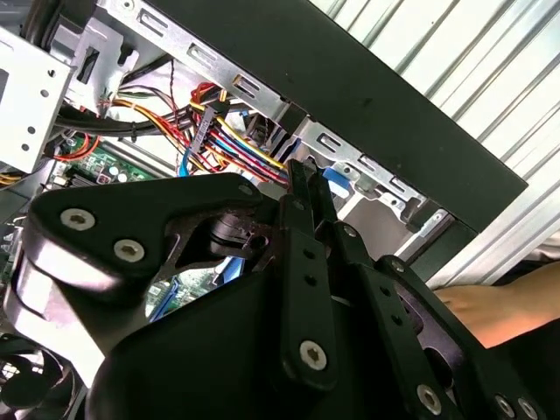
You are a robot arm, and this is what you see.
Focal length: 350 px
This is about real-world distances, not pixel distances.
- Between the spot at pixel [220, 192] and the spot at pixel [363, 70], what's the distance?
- 3.5 inches
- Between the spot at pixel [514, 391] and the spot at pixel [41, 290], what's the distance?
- 4.5 inches
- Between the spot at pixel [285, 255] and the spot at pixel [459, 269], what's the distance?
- 16.8 inches
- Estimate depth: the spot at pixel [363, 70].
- 5.9 inches
